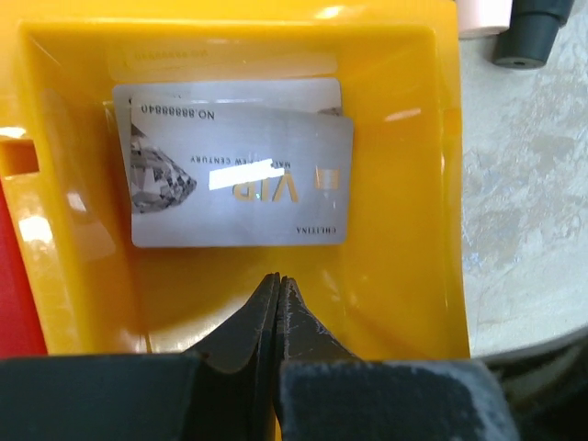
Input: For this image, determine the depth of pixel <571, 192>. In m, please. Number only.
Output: 0.247
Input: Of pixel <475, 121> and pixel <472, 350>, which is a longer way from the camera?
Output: pixel <472, 350>
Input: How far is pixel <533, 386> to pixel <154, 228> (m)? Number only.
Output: 0.131
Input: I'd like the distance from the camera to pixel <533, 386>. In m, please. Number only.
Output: 0.082
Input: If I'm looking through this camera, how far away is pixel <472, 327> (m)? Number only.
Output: 0.243
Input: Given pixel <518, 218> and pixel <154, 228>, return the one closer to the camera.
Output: pixel <154, 228>
